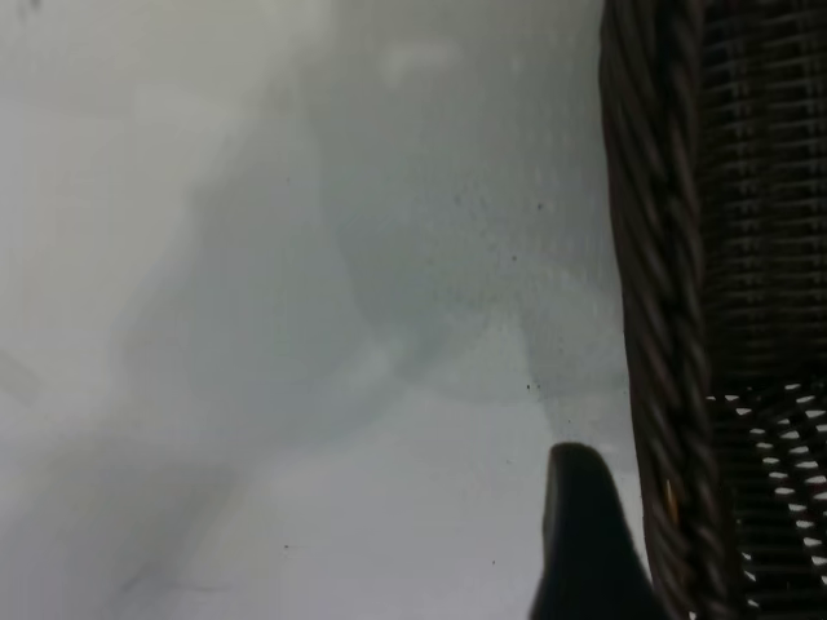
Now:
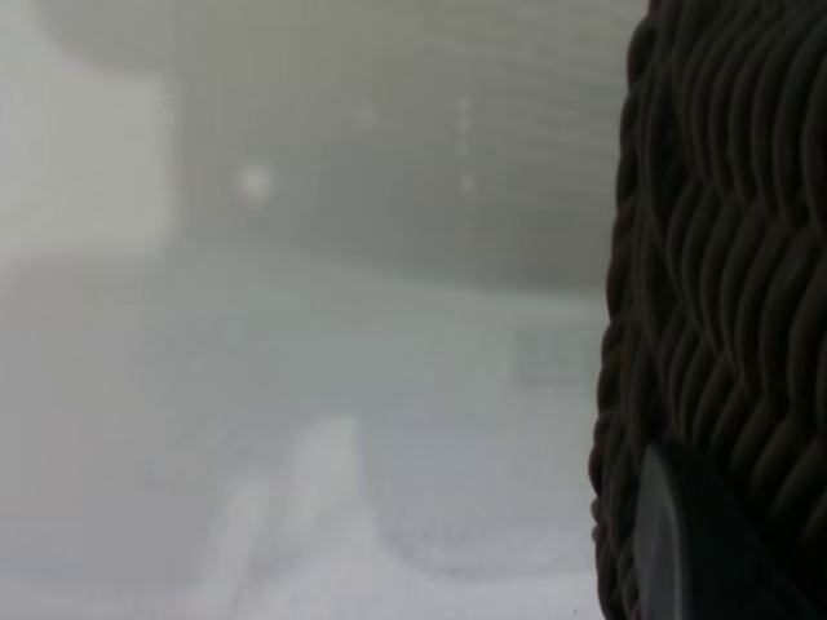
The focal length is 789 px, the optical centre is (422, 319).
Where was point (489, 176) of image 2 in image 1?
out of view
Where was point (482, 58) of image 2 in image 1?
out of view
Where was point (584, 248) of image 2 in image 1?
out of view
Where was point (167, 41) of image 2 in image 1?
out of view
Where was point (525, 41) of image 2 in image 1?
out of view
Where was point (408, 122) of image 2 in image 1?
out of view
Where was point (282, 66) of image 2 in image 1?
out of view
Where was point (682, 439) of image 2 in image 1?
on the gripper
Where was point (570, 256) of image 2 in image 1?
out of view
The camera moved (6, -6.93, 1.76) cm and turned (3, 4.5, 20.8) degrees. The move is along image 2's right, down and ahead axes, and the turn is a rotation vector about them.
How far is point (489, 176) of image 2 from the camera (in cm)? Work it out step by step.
Match in image 1: out of view, so can't triangulate
Depth ≈ 24.2 cm
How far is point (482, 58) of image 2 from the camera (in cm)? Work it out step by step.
Match in image 1: out of view, so can't triangulate
Depth ≈ 23.4 cm
